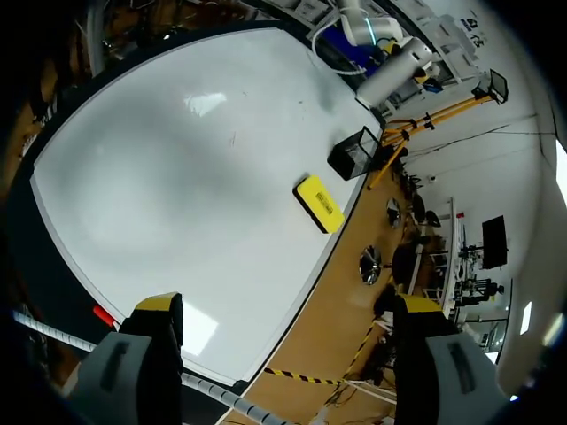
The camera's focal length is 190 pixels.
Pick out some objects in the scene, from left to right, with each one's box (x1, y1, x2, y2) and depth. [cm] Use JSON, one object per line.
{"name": "yellow whiteboard eraser", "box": [293, 175, 345, 233], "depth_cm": 32.7}
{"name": "black mesh pen holder", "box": [327, 127, 380, 181], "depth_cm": 37.0}
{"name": "black office chair", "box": [391, 243, 416, 285], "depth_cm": 135.2}
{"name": "black office chair", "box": [411, 194, 426, 224], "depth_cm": 165.1}
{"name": "black office chair", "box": [425, 210, 441, 228], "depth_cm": 143.4}

